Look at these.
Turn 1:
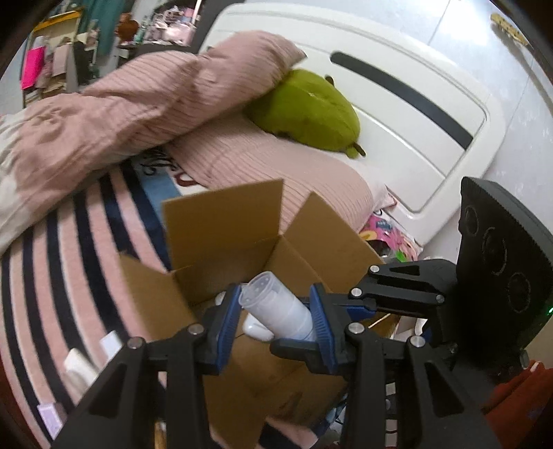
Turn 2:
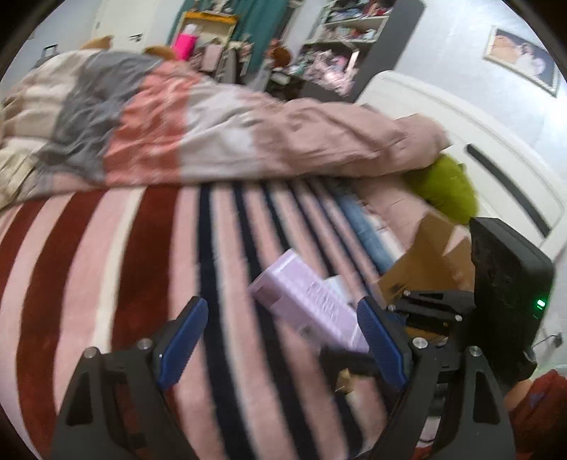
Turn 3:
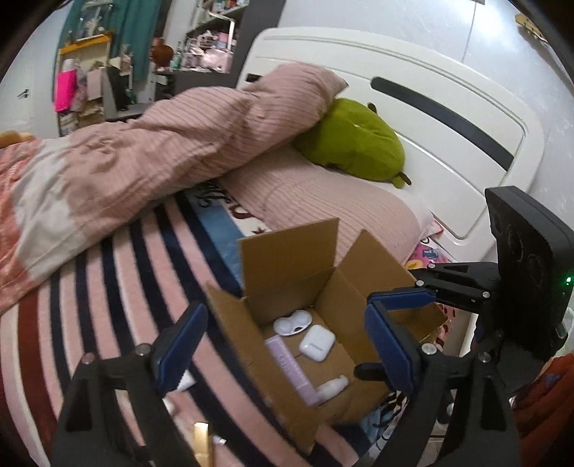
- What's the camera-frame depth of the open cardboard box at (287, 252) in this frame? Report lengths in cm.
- 23.6 centimeters
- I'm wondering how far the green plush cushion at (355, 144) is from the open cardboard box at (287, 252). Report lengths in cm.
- 42.4 centimeters
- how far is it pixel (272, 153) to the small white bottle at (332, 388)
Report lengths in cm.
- 56.2 centimeters
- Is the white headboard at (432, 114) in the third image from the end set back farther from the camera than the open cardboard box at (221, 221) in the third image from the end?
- Yes
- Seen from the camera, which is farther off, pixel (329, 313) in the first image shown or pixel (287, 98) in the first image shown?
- Pixel (287, 98) in the first image shown
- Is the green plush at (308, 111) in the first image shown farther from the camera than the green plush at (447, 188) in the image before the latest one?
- No
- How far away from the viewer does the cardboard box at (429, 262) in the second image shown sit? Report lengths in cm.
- 26.3 centimeters
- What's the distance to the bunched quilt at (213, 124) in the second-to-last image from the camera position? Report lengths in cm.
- 38.1 centimeters
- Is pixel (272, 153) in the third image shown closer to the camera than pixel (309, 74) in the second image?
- Yes
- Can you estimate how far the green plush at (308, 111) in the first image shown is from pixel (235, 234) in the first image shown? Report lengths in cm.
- 42.1 centimeters
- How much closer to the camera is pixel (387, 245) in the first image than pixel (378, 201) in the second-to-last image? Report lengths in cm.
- 21.3 centimeters
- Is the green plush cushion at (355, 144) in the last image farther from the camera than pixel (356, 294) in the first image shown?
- Yes
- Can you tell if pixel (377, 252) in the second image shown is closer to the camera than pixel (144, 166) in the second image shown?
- No
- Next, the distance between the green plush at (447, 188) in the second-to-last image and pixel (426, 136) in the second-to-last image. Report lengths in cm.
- 19.5 centimeters
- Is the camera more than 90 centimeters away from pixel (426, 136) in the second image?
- No
